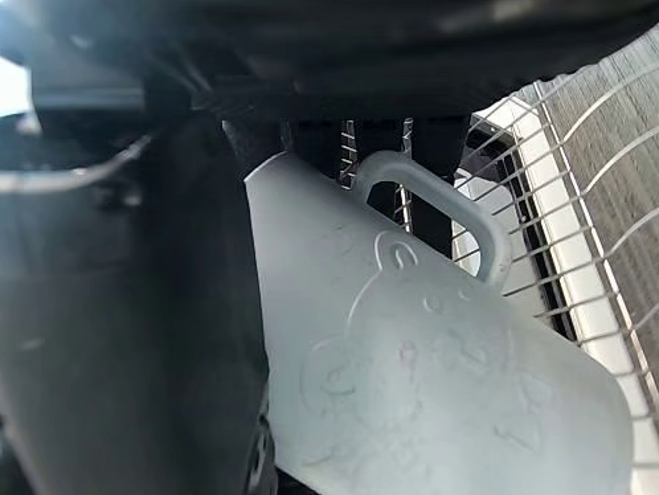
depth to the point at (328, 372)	7.4 cm
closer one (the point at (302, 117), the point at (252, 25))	The point at (252, 25)
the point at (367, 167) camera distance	10.8 cm
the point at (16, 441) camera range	4.7 cm
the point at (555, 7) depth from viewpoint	4.4 cm
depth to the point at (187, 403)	5.2 cm
